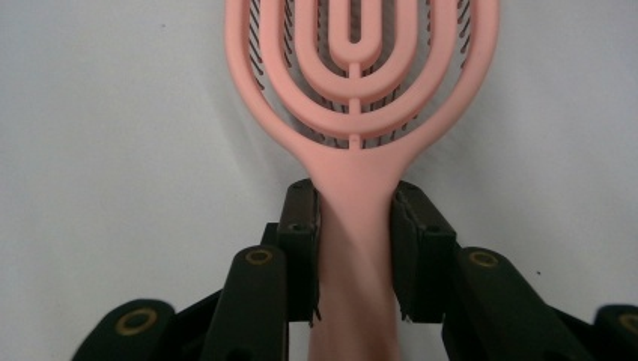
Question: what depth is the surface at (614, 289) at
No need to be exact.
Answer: 11 centimeters

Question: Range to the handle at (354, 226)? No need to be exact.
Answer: 8 centimeters

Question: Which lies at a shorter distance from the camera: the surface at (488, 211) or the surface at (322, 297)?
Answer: the surface at (322, 297)

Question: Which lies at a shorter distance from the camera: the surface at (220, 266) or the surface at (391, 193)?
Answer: the surface at (391, 193)

